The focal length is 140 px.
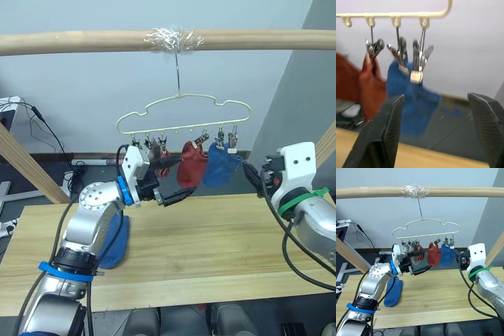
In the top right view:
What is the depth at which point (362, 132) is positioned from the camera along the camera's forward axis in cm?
6.5

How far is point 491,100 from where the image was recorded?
78 millimetres

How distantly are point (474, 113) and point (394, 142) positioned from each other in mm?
58

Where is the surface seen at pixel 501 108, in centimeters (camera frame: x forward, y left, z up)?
(7.2, -4.4, -1.3)

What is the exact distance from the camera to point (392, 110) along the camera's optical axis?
2.94 inches

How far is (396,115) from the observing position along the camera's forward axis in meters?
0.079

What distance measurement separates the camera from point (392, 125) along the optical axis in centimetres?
6.9

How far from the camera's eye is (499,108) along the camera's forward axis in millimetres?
71

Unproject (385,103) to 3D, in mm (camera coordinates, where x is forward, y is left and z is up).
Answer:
(84, 21, -12)

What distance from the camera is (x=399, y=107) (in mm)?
87

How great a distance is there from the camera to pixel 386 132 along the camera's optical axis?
0.063 metres

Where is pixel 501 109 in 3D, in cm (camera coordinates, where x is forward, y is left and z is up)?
(7.1, -4.3, -1.3)

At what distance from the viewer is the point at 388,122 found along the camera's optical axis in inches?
2.64
